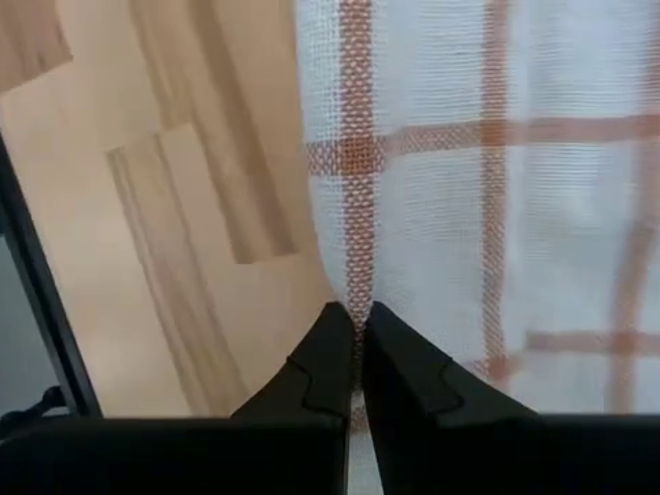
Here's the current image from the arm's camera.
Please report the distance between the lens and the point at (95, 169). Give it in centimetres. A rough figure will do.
About 18 centimetres from the camera.

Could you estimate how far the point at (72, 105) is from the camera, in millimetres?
Approximately 173 millimetres.

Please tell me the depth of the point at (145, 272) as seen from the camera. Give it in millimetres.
179 millimetres.

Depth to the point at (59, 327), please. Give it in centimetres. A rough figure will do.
Maybe 20 centimetres.

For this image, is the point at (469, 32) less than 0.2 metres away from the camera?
Yes

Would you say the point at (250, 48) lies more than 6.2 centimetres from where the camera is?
Yes

